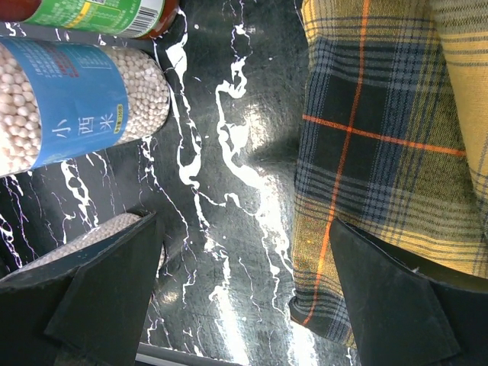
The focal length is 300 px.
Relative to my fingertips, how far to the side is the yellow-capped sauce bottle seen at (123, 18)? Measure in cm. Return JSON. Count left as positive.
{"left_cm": 5.9}
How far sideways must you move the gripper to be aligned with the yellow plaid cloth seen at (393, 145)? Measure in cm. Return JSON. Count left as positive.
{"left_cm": -6.7}
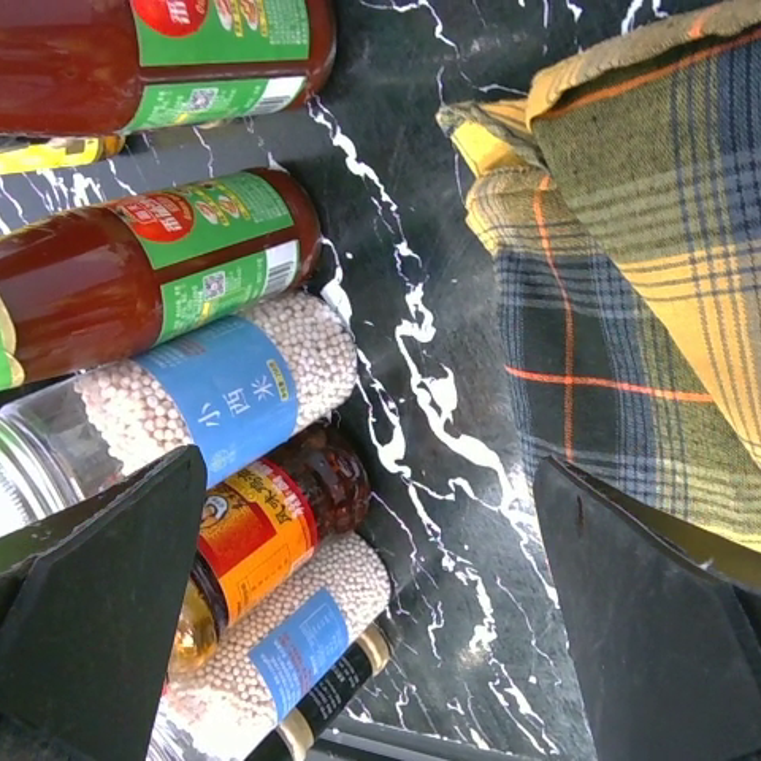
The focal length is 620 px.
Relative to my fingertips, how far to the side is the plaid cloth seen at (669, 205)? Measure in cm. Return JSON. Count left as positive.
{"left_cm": -6.5}
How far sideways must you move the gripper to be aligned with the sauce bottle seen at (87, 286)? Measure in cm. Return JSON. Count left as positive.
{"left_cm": 8.4}
